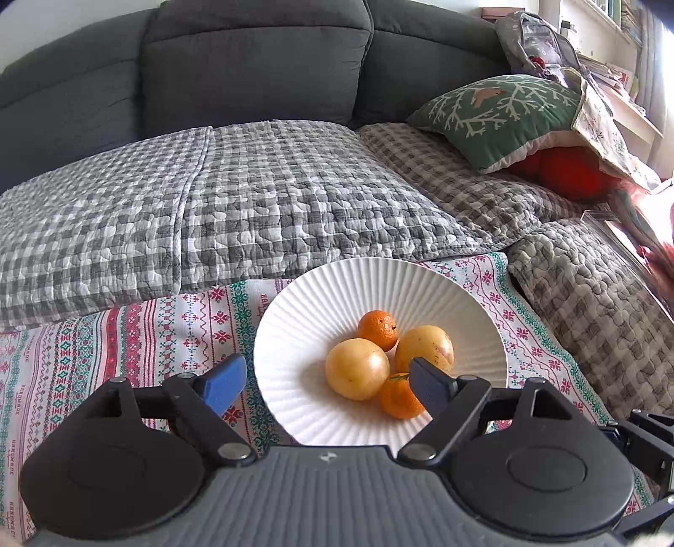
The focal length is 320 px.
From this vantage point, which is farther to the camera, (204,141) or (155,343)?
(204,141)

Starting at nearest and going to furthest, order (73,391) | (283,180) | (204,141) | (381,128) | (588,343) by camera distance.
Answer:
(73,391)
(588,343)
(283,180)
(204,141)
(381,128)

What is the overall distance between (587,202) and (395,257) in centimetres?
43.5

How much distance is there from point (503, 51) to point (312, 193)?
853 millimetres

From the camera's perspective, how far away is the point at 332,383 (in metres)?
0.229

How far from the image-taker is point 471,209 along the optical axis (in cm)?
41.2

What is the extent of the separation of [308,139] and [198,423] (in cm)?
60.7

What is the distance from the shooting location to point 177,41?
0.529 metres

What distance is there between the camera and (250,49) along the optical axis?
56.6 cm

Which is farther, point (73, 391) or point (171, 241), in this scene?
point (171, 241)

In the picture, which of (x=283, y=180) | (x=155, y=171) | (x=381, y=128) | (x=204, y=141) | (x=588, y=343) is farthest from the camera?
(x=381, y=128)

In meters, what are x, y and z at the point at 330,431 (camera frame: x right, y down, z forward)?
(0.002, 0.100, 0.204)

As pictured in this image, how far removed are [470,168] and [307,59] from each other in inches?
18.20

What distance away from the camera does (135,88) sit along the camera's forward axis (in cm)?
57.1

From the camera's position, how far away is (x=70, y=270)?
0.901 ft

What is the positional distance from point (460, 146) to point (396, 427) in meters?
0.471

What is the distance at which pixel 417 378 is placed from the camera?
12.7 centimetres

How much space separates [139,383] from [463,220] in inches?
17.29

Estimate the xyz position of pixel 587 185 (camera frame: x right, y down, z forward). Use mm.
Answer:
(474, -187, 404)

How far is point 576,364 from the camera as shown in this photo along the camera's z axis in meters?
0.252

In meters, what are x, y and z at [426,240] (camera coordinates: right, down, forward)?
(0.117, -0.056, 0.357)

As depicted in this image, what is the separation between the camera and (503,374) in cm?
21.9

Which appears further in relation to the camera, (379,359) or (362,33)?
(362,33)
